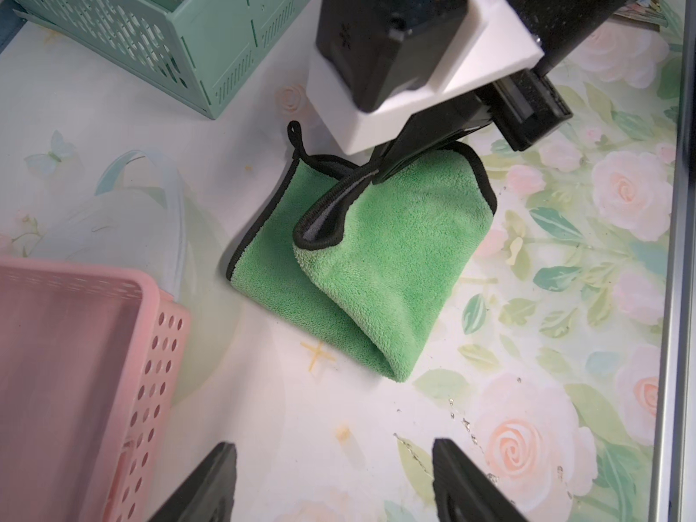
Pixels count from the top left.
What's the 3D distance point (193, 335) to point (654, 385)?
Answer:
Around 39.1 cm
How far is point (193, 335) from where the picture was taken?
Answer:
Around 23.4 cm
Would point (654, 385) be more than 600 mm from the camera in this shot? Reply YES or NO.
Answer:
NO
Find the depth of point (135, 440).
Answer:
Around 16.6 cm
